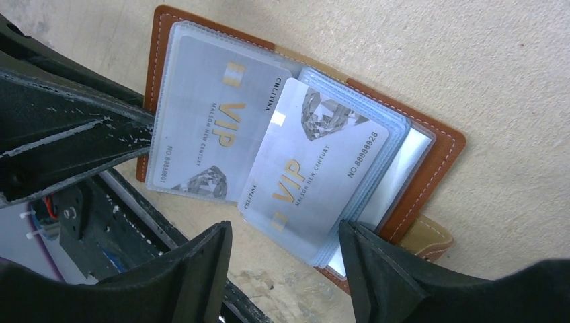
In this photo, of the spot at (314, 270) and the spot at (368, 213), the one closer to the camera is the spot at (368, 213).
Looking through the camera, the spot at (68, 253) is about 14 inches away.
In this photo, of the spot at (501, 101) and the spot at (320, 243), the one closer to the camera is the spot at (501, 101).
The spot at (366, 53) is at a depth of 5 inches.
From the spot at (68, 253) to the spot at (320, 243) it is 14 inches.
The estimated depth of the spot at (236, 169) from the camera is 7 inches.
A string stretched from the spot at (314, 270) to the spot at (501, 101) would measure 5 inches.
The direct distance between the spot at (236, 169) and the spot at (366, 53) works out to 4 inches.
